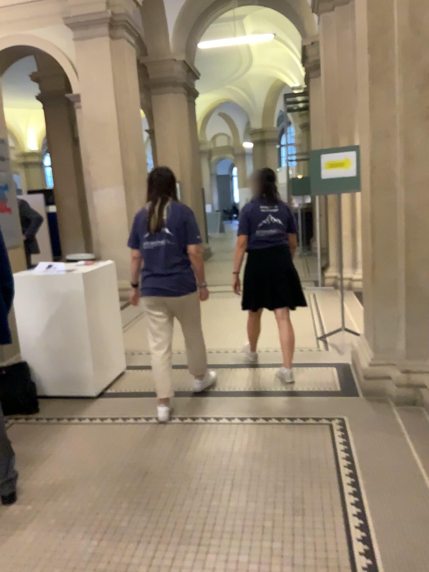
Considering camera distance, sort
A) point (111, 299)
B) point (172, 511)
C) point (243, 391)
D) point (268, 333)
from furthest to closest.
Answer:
point (268, 333), point (111, 299), point (243, 391), point (172, 511)

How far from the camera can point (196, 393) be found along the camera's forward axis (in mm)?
3594

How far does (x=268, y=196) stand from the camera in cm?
374

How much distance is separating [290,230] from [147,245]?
49.4 inches

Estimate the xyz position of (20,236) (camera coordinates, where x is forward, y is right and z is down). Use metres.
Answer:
(4.21, -1.70, -0.38)

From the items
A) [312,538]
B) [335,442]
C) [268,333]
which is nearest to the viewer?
[312,538]

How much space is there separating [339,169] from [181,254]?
1853mm

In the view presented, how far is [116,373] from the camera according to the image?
157 inches

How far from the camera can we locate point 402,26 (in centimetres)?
296

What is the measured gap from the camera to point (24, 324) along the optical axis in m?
3.70

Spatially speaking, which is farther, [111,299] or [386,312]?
[111,299]

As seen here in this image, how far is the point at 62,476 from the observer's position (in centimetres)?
263

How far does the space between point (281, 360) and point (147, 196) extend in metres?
1.83

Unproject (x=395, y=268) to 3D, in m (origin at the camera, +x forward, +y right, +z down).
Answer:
(3.26, 1.23, -0.08)

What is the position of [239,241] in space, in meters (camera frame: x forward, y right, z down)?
(3.78, 0.20, -0.30)

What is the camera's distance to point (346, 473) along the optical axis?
2453 mm

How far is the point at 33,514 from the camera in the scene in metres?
2.32

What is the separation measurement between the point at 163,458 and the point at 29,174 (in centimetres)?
284

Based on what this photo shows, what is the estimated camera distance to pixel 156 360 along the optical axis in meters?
3.26

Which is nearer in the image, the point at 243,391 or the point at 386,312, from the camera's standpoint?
the point at 386,312

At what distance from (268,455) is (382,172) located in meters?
1.96

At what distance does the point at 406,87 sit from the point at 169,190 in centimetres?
162

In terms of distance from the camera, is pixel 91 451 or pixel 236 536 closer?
pixel 236 536
